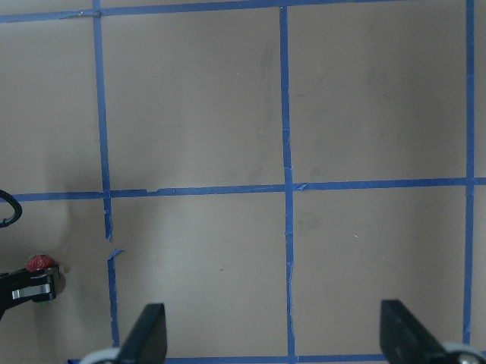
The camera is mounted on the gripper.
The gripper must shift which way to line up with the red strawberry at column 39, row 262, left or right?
Left.

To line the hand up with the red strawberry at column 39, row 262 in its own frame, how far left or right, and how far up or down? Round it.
Go 11in left and 3in down.

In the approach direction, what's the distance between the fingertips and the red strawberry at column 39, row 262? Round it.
Roughly 11in ahead of the tips.

